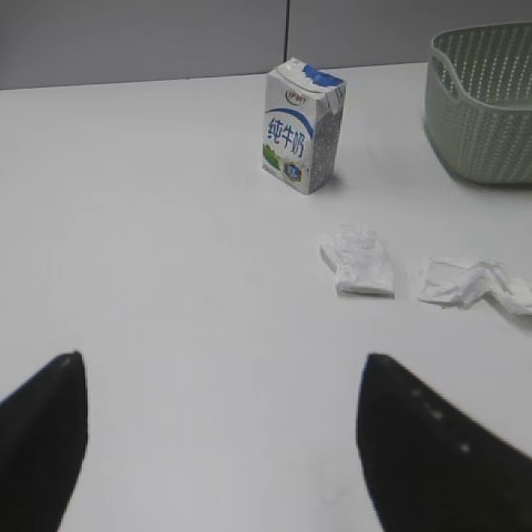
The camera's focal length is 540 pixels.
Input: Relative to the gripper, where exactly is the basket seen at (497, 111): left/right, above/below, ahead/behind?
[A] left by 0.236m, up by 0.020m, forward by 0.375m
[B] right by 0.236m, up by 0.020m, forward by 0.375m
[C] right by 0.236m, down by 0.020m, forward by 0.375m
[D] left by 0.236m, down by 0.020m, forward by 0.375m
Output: [B] right by 0.236m, up by 0.020m, forward by 0.375m
